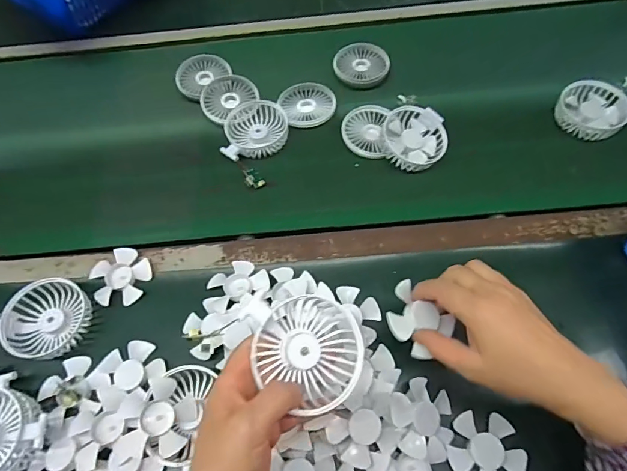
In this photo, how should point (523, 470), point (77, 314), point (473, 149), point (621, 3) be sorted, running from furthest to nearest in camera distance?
point (621, 3), point (473, 149), point (77, 314), point (523, 470)

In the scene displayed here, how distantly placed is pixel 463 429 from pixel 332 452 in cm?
13.2

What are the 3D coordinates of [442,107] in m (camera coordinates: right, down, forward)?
(0.220, -0.219, 0.684)

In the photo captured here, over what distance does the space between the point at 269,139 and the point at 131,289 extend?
27.5 centimetres

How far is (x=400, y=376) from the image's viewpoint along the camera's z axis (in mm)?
409

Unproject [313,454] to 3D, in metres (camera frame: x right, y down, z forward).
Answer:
(0.000, 0.210, 0.383)

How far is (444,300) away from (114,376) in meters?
0.35

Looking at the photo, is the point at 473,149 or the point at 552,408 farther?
the point at 473,149

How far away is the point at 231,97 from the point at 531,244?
479mm

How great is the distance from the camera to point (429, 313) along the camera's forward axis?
363 mm

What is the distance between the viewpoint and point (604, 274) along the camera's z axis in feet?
1.56

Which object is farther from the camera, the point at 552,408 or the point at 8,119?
the point at 8,119

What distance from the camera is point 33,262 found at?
1.699ft

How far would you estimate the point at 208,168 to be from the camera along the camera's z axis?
558mm

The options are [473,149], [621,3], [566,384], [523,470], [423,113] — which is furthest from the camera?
[621,3]

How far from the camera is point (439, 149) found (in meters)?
0.55

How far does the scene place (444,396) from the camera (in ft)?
1.33

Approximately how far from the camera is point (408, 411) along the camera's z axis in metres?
0.38

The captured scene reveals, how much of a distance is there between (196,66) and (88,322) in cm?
43.6

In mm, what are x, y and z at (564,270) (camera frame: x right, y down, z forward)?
(311, 43, 495)

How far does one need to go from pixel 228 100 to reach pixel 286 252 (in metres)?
0.28

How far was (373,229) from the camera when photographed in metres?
0.50

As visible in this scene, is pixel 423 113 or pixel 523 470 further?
pixel 423 113
